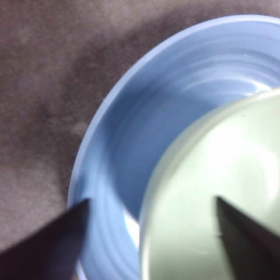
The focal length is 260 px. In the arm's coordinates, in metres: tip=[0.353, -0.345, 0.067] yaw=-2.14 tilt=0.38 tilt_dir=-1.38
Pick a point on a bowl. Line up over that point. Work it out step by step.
Bowl: pixel (254, 187)
Spot straight below the gripper: (140, 186)
Error right in the picture: about 0.073 m
Error up in the picture: about -0.005 m
Picture right, in the arm's axes = (cos(yaw), sin(yaw)) = (cos(-2.14), sin(-2.14)) = (-0.539, -0.842)
Picture up, in the arm's axes = (-sin(yaw), cos(yaw)) = (0.842, -0.539)
Move = error right * picture right + error up * picture up = 0.073 * (-0.539, -0.842) + (-0.005) * (0.842, -0.539) = (-0.044, -0.059) m
Target = tip + move = (0.353, -0.345) + (-0.044, -0.059) = (0.309, -0.404) m
Length of the move = sqrt((-0.044)^2 + (-0.059)^2) = 0.074 m
Lined up before moving (within 0.02 m)? 0.074 >= 0.02, so no
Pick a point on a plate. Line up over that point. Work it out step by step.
Plate: pixel (155, 105)
Spot straight below the gripper: (140, 186)
Error right in the picture: about 0.007 m
Error up in the picture: about 0.046 m
Picture right, in the arm's axes = (cos(yaw), sin(yaw)) = (cos(-2.14), sin(-2.14)) = (-0.539, -0.842)
Picture up, in the arm's axes = (-sin(yaw), cos(yaw)) = (0.842, -0.539)
Move = error right * picture right + error up * picture up = 0.007 * (-0.539, -0.842) + 0.046 * (0.842, -0.539) = (0.035, -0.031) m
Target = tip + move = (0.353, -0.345) + (0.035, -0.031) = (0.388, -0.376) m
Length of the move = sqrt(0.035^2 + (-0.031)^2) = 0.047 m
Lined up before moving (within 0.02 m)? 0.047 >= 0.02, so no
